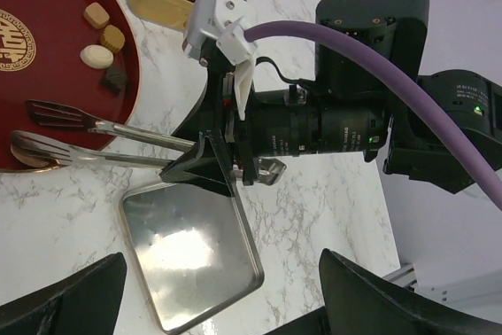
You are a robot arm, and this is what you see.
Query: Judging by the camera image, is 'the gripper is not to the right of the tan square' true or false? Format: JSON
Result: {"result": "false"}
Query: From the wrist camera's view, on which side of the gripper, left or right, could another object sit while sharing the brown round's side? Format: JSON
Result: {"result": "left"}
